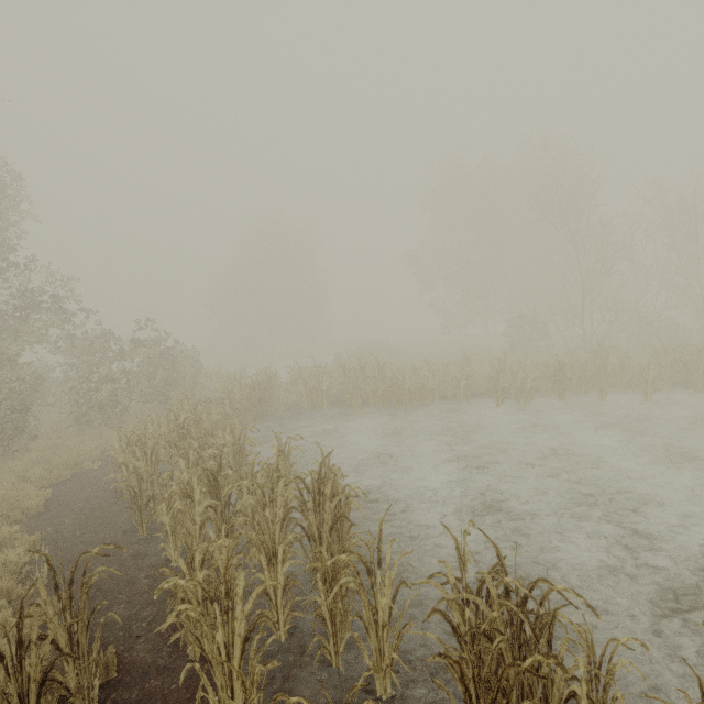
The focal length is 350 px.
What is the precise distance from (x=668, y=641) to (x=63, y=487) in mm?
13015

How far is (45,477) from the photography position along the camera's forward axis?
10172mm

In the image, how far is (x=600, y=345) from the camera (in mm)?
15617

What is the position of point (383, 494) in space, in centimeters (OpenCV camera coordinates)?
(70, 317, 783)

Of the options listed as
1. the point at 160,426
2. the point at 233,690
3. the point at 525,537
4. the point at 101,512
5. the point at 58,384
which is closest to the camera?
the point at 233,690

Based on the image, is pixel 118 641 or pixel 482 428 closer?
pixel 118 641

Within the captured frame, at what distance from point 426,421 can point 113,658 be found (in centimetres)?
1029

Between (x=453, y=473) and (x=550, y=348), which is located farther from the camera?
(x=550, y=348)

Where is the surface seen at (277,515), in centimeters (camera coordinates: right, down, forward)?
(-114, 250, 539)

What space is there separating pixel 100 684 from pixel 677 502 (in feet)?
30.6

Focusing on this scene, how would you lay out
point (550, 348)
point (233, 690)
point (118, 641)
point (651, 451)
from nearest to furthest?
point (233, 690) → point (118, 641) → point (651, 451) → point (550, 348)

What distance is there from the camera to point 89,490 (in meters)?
9.50

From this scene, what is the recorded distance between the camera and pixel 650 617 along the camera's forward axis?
4.27m

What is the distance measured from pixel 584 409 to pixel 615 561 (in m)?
8.39

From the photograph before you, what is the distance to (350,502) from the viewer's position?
5.16 m

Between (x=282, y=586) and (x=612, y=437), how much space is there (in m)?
9.87

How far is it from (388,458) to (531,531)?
4.28m

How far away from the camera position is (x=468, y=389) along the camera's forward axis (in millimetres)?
14672

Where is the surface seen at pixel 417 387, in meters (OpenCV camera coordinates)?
(2.67, 1.46, 14.38)

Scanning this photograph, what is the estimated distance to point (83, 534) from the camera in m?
7.28

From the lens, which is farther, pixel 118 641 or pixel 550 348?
pixel 550 348

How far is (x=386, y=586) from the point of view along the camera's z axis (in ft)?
11.8
